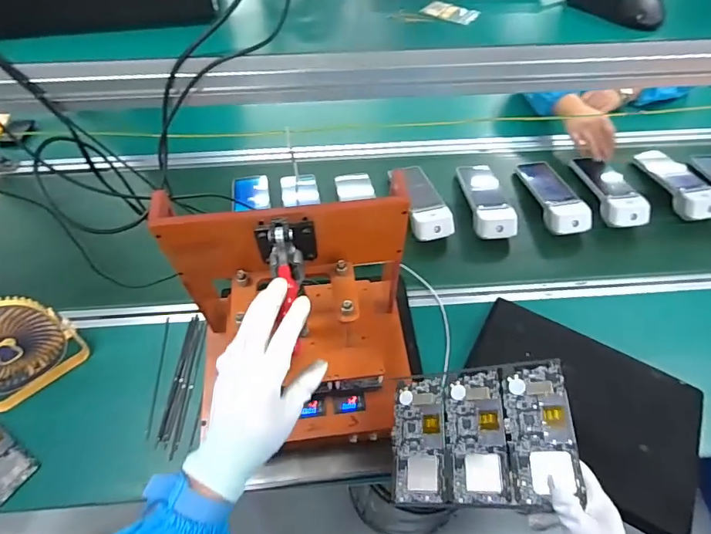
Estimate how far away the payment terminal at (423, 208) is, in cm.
96.4
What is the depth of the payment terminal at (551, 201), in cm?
99.9
